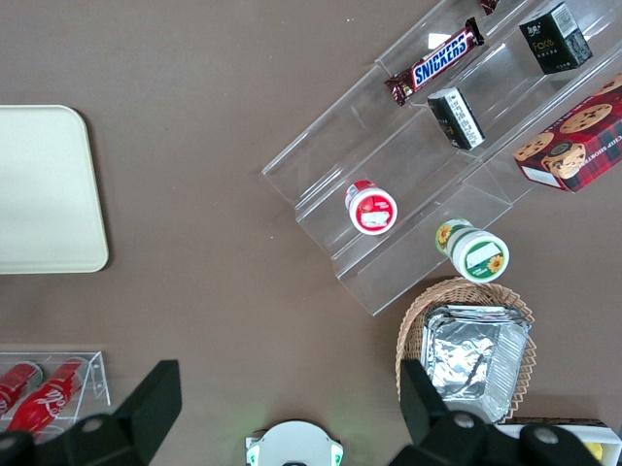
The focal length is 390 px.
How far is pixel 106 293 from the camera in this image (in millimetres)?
636

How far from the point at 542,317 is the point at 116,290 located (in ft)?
2.38

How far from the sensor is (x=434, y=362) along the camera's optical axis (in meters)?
0.65

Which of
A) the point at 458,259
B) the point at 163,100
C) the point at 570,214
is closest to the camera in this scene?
the point at 458,259

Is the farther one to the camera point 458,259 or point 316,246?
point 316,246

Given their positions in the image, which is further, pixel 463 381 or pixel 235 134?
pixel 463 381

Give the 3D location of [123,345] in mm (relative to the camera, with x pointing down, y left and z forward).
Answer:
(198, 332, 667)

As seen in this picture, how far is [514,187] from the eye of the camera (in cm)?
52.6

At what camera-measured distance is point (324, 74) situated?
545mm

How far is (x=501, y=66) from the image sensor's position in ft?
1.79

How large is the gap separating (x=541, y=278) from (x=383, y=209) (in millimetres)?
413

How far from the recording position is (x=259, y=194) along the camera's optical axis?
0.59 m

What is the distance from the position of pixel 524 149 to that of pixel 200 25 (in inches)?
18.03

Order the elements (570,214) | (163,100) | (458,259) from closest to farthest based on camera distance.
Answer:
1. (458,259)
2. (163,100)
3. (570,214)

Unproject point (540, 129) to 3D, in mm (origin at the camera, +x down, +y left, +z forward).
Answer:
(-141, -313, 544)

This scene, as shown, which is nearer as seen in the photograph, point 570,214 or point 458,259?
point 458,259

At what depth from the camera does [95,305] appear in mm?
643

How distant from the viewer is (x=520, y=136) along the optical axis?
0.54m

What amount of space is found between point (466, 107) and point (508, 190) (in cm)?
15.8

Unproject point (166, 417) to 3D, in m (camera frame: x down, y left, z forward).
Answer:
(0.063, 0.050, 0.130)

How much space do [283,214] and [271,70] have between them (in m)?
0.21

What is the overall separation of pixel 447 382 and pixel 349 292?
0.762ft

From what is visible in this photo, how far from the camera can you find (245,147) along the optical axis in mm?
570
